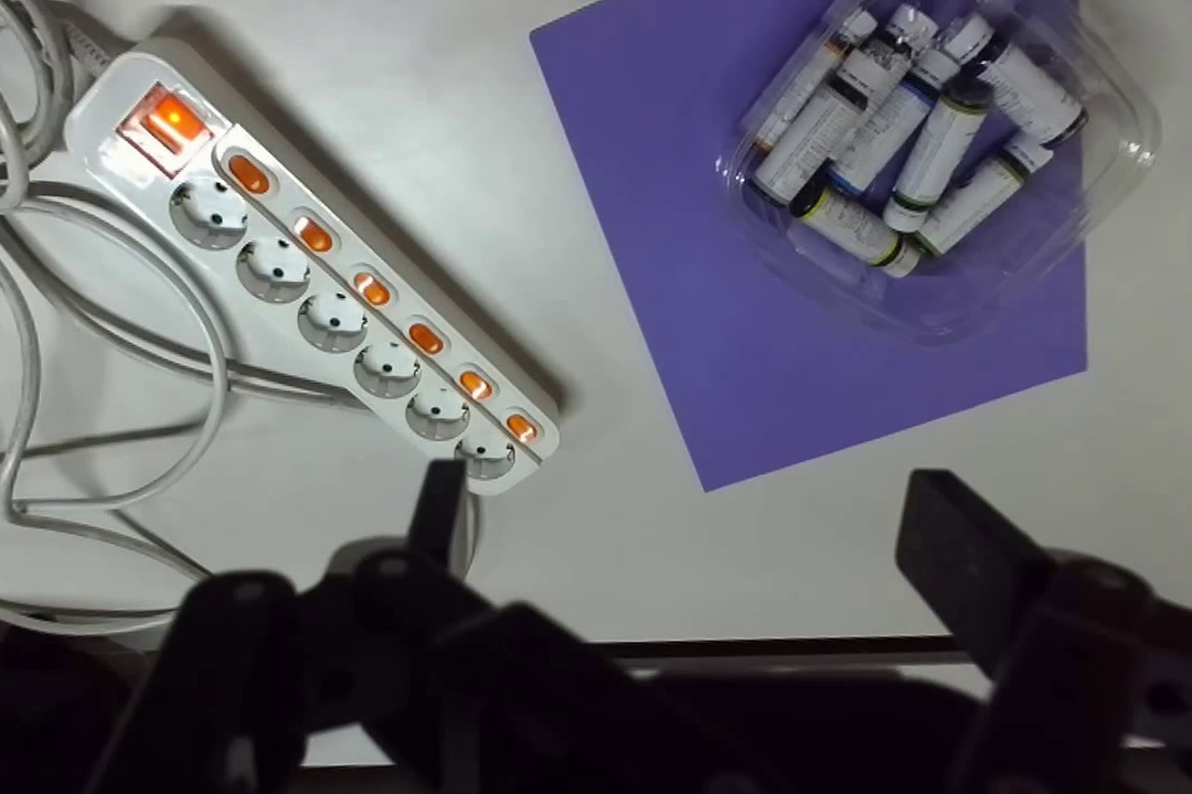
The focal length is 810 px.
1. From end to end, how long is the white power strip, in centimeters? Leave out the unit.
31.7
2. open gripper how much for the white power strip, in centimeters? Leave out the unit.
8.2
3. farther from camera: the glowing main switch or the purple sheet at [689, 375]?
purple sheet
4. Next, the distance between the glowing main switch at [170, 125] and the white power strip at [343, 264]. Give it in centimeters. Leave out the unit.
10.5
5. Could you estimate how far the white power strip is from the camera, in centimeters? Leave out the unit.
43.9
